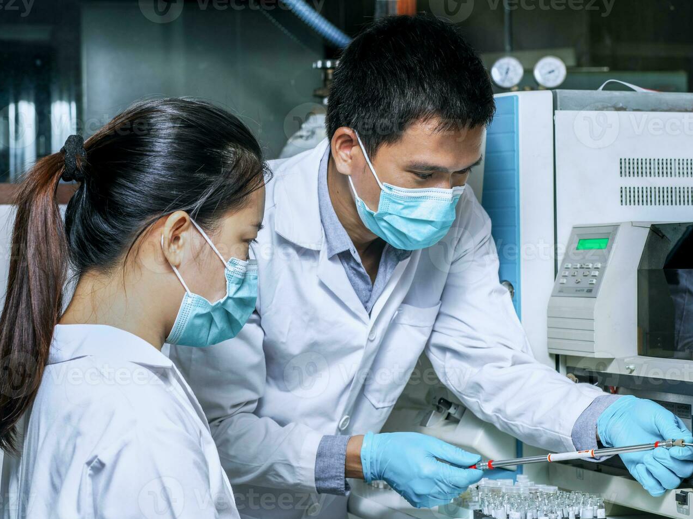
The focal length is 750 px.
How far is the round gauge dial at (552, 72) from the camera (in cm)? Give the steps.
Opposite edges: (533, 72), (567, 72)
Real span ≈ 11.8 cm
Span in the image = 567 − 533 = 34 px
Depth = focal length × real span / span in the image = 750 × 11.8 / 34 = 260.3 cm
